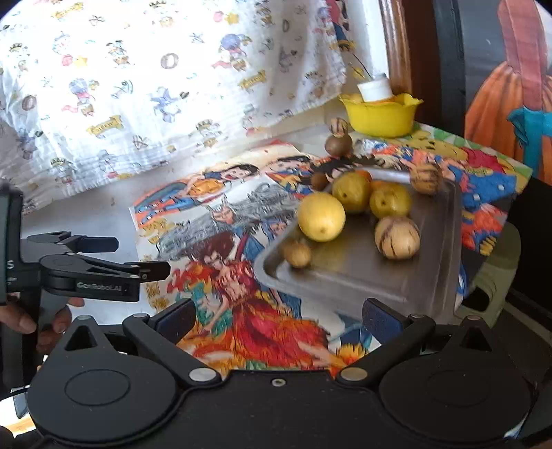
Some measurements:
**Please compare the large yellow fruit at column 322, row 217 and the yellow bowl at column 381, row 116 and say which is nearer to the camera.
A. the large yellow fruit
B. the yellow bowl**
A

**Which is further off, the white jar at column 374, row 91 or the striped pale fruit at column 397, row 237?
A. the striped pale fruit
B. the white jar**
B

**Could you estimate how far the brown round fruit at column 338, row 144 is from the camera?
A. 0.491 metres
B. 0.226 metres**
A

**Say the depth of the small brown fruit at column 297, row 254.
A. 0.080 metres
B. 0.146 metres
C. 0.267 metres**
C

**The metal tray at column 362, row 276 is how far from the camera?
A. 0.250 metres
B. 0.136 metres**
A

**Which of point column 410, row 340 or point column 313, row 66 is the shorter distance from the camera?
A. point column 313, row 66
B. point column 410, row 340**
B

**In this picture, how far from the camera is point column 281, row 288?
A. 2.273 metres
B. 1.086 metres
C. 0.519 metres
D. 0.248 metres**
D

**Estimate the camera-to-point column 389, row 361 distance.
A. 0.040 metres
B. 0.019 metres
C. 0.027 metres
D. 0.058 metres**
D

